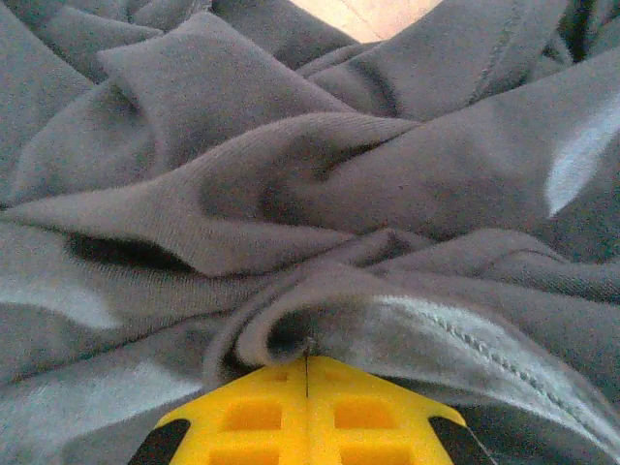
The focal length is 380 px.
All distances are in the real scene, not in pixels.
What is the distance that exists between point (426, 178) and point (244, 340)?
6.7 centimetres

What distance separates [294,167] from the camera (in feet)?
0.310

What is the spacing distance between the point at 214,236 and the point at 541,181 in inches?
3.84

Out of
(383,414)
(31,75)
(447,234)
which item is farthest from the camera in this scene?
(447,234)

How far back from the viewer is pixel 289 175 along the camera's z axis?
0.096 meters

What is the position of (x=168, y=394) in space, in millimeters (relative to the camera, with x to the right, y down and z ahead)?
(-36, 43, 100)

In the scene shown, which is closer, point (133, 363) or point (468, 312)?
point (468, 312)

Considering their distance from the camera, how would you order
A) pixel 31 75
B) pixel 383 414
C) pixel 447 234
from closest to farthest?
1. pixel 383 414
2. pixel 31 75
3. pixel 447 234

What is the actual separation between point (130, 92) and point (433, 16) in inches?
3.32

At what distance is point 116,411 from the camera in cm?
10.1

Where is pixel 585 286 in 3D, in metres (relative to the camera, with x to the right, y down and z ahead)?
(0.069, 0.013, 0.093)

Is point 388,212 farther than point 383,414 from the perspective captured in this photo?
Yes

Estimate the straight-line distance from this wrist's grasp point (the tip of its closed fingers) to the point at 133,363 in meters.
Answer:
0.045

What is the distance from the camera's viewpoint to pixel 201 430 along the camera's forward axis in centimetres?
6.0

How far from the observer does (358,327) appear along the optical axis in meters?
0.080

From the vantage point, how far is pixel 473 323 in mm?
71

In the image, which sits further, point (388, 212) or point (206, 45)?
point (388, 212)

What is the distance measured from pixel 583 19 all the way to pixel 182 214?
0.152 metres

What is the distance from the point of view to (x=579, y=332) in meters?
0.079

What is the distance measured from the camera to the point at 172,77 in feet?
0.280

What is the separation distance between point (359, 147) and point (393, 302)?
45mm

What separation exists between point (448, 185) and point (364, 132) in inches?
1.21

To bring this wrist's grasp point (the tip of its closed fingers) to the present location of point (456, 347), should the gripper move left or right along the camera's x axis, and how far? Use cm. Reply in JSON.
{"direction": "right", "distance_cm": 2.9}

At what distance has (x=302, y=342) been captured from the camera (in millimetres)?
83

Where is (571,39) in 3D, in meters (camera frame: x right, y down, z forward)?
(0.094, -0.069, 0.133)

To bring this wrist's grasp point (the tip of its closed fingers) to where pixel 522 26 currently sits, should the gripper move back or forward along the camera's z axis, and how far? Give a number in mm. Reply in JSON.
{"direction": "forward", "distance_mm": 21}

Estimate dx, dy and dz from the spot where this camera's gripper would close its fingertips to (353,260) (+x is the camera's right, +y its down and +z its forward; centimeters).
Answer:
(1.2, -2.8, 0.6)
